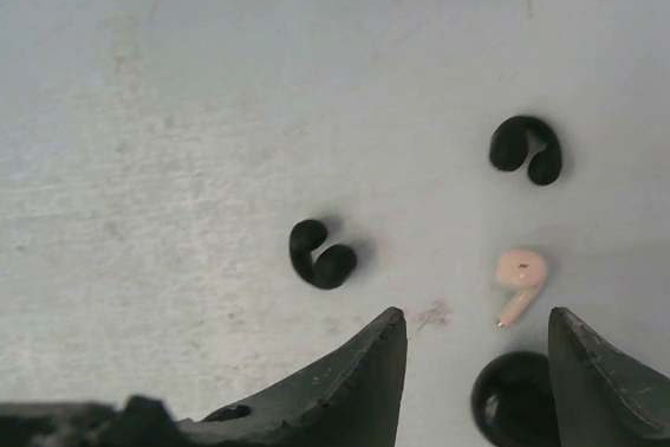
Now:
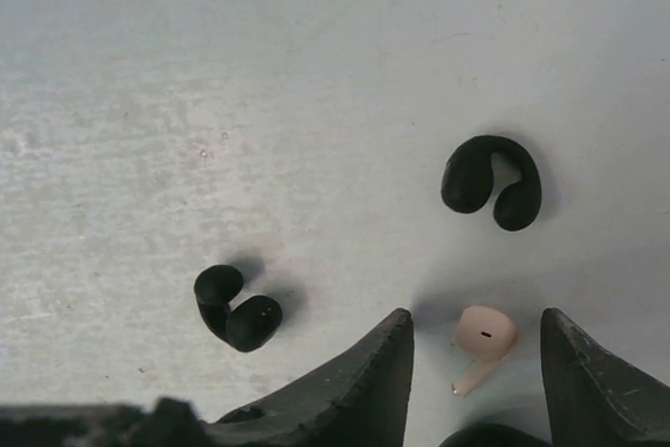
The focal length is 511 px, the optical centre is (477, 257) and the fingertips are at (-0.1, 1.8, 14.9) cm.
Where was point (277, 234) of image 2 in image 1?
[355, 196]
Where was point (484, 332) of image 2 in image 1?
[522, 264]
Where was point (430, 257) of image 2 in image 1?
[477, 210]
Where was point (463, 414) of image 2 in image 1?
[505, 340]
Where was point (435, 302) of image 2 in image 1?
[480, 245]
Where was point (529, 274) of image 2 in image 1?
[557, 220]
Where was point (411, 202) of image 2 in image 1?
[464, 168]
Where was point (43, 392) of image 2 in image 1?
[144, 338]
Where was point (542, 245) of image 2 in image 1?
[566, 196]
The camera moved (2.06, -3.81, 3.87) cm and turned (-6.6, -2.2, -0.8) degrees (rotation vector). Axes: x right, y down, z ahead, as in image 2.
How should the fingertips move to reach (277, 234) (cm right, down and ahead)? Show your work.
Match in image 1: (355, 196)
Lens distortion: small
Without the rotation = (355, 196) rotated by (6.6, 2.2, 0.8) degrees = (375, 134)
Parallax in y = 134 - 234 = -100 px
Pixels from centre = 134 - 257 = -123 px
Depth = (focal length * move down - pixels from centre * move ahead) / parallax = (511 * (-3.81) - (-123) * 3.87) / (-100) = (-1946.91 - (-476.01)) / (-100) = -1470.9 / (-100) = 14.7 cm
Right of the camera = (x - centre x) * depth / focal length = (277 - 477) * 14.7 / 511 = -5.8 cm
Down from the camera = (y - centre y) * depth / focal length = (234 - 257) * 14.7 / 511 = -0.7 cm
Offset = (right, down, depth) - fingertips = (-5.8, -0.7, 14.7) - (-0.1, 1.8, 14.9) = (-5.7, -2.5, -0.2) cm
Would closing now pinch that exact spot? no
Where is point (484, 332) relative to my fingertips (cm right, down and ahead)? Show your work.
Match in image 1: (522, 264)
Lens distortion: small
Without the rotation = (522, 264) rotated by (6.6, 2.2, 0.8) degrees = (542, 206)
Parallax in y = 206 - 332 = -126 px
Pixels from centre = 206 - 257 = -51 px
Depth = (focal length * move down - pixels from centre * move ahead) / parallax = (511 * (-3.81) - (-51) * 3.87) / (-126) = (-1946.91 - (-197.37)) / (-126) = -1749.54 / (-126) = 13.9 cm
Right of the camera = (x - centre x) * depth / focal length = (484 - 477) * 13.9 / 511 = 0.2 cm
Down from the camera = (y - centre y) * depth / focal length = (332 - 257) * 13.9 / 511 = 2.0 cm
Offset = (right, down, depth) - fingertips = (0.2, 2.0, 13.9) - (-0.1, 1.8, 14.9) = (0.3, 0.2, -1.0) cm
Would closing now pinch that exact spot? yes
